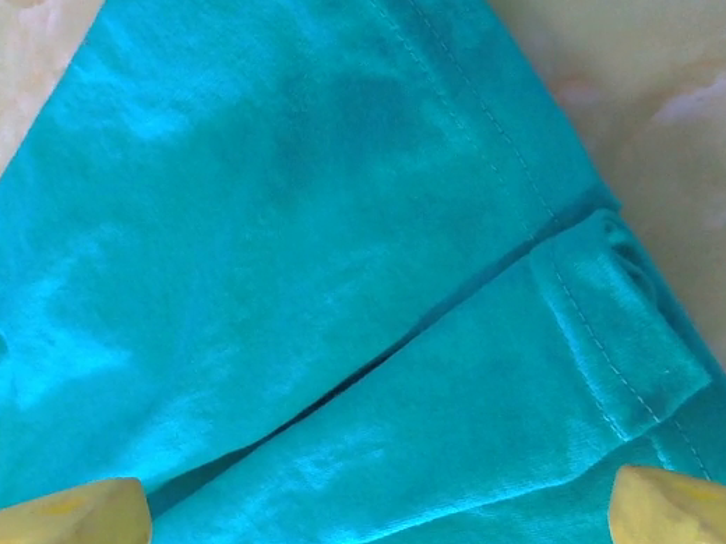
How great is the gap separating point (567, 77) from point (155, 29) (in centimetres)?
9.9

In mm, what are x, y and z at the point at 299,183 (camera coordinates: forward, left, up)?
(136, 16, 22)

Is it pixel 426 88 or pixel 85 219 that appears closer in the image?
pixel 426 88

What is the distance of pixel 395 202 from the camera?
125mm

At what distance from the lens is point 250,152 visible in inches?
5.48

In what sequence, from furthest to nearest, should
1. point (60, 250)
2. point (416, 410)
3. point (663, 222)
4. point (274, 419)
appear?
point (60, 250), point (274, 419), point (416, 410), point (663, 222)

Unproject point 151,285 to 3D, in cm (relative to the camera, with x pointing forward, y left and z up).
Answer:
(16.6, 6.4, -0.4)

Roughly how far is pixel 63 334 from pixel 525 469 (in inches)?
6.07

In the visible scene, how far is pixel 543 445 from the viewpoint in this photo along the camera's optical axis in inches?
4.43

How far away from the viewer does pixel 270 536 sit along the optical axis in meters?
0.16

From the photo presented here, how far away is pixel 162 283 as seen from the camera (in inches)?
6.47

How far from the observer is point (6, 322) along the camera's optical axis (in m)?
0.19

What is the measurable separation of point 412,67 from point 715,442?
0.327 feet

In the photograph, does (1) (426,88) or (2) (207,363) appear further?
(2) (207,363)

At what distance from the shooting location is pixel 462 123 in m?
0.11

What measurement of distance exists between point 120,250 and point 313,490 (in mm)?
92

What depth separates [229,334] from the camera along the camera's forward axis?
0.15 m

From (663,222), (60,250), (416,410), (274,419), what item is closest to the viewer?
(663,222)

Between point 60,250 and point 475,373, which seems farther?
point 60,250

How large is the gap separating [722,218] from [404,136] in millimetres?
66

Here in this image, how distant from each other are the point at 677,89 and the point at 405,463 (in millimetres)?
99

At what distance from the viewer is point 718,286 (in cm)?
10.7

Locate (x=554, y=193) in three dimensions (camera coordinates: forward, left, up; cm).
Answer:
(10.8, -3.8, 1.6)
